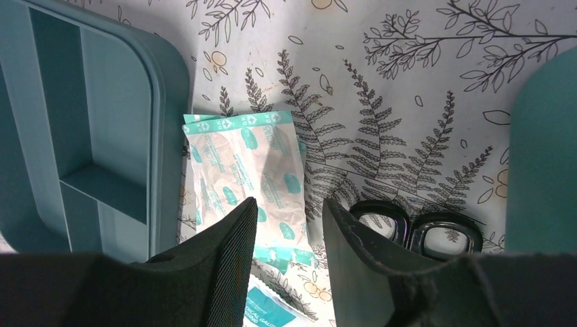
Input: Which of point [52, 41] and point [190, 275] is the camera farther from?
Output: point [52, 41]
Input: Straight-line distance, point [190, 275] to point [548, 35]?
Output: 13.1 cm
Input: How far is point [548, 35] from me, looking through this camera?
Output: 9.8 cm
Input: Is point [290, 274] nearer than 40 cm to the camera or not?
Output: yes
